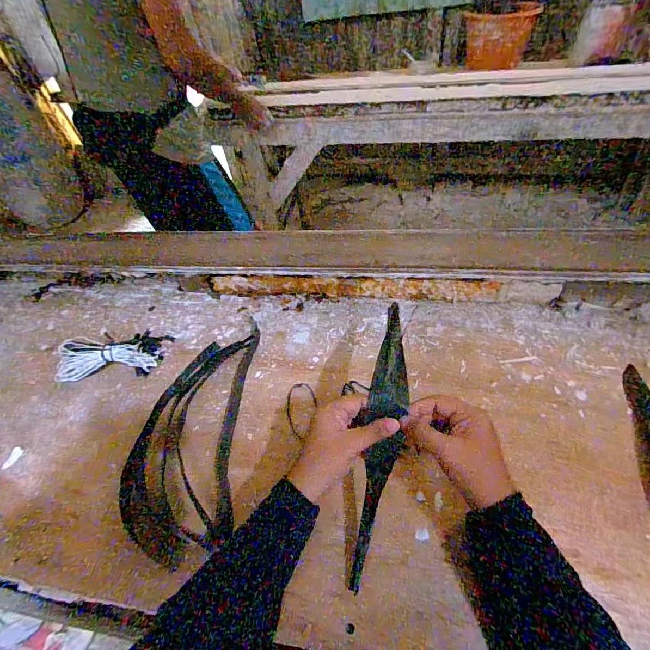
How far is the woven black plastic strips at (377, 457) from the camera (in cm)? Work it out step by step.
Endpoints: (397, 302), (355, 593)
Physical size ≈ 30.4 cm
Size in the image = √((397 - 355)² + (593 - 302)²) = 294 px
Focal length ≈ 380 px
Depth = focal length × physical size / size in the image = 380 × 30.4 / 294 = 39.3 cm
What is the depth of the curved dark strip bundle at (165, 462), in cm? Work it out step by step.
Endpoints: (203, 349), (171, 570)
Physical size ≈ 29.1 cm
Size in the image = √((203 - 171)² + (570 - 349)²) = 223 px
Depth = focal length × physical size / size in the image = 380 × 29.1 / 223 = 49.6 cm
